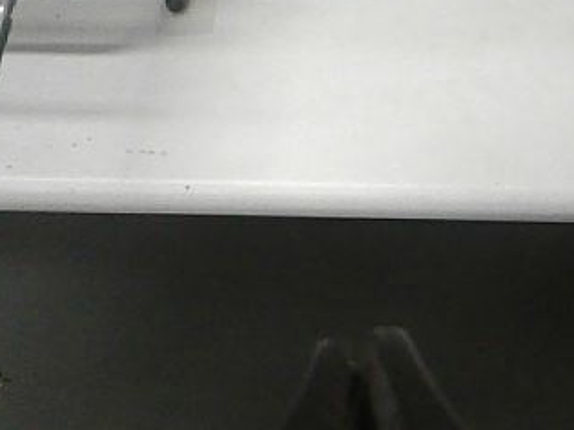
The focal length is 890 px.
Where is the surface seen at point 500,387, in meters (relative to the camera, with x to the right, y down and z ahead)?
(0.267, 0.215, 1.122)

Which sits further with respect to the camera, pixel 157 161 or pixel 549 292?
pixel 549 292

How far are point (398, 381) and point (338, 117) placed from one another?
14.00 inches

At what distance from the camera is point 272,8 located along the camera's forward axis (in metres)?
0.49

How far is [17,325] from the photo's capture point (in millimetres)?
1266

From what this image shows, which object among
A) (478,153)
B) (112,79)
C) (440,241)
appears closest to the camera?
(478,153)

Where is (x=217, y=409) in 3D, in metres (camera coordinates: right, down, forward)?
(-0.087, 0.246, 1.171)

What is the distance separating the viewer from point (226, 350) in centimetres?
120.5

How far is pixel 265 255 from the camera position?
44.54 inches

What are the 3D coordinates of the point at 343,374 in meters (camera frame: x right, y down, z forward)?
(0.006, 0.018, 0.102)

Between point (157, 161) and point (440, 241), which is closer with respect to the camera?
point (157, 161)

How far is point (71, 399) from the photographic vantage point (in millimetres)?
1204

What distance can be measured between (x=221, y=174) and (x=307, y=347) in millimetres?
783

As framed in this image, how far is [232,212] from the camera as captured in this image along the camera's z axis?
44.0cm

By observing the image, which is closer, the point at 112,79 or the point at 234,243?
the point at 112,79

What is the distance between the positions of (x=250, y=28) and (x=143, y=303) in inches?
32.22

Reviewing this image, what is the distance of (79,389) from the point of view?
3.971ft

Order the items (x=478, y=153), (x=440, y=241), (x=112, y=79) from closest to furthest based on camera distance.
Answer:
(x=478, y=153) → (x=112, y=79) → (x=440, y=241)

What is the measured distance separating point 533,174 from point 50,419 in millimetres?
925

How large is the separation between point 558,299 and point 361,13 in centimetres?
77.5

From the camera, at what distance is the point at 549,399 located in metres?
1.11

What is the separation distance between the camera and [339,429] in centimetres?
9.0

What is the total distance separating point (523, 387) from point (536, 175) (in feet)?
2.48
